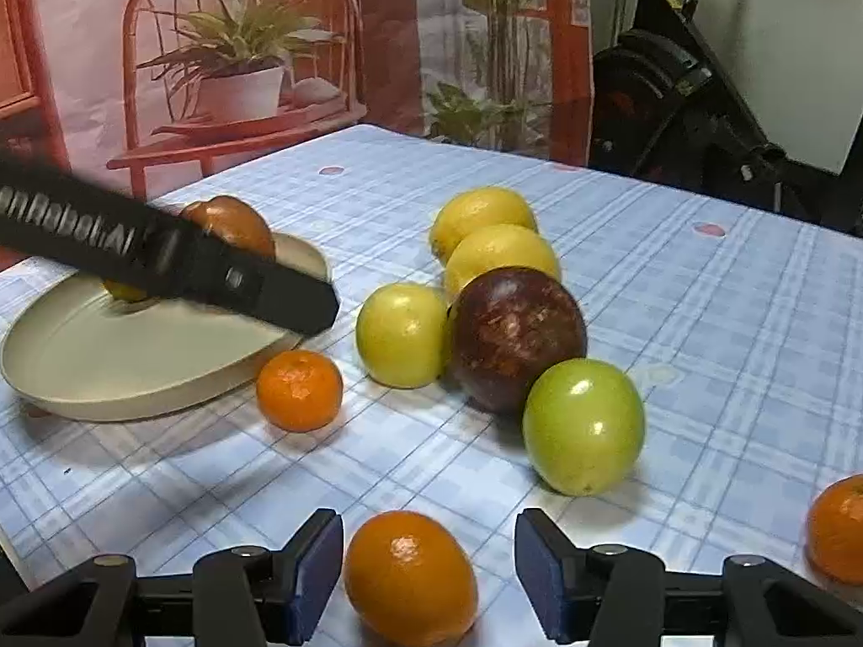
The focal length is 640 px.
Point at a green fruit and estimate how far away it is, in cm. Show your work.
Position in the image: (581, 414)
Opposite edges: (583, 358), (583, 494)
Apparent span = 494 - 358 = 136 px
Physical span ≈ 4.8 cm
Depth = focal length · physical span / apparent span = 640 · 4.8 / 136 = 22.6 cm
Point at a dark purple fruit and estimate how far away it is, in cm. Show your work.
Position in the image: (515, 323)
Opposite edges: (456, 379), (563, 288)
Apparent span = √((563 - 456)² + (379 - 288)²) = 140 px
Physical span ≈ 5.6 cm
Depth = focal length · physical span / apparent span = 640 · 5.6 / 140 = 25.6 cm
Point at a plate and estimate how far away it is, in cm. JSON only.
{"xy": [81, 353], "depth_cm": 32.1}
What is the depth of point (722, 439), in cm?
24.4
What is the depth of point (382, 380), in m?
0.279
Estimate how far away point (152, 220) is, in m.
0.116
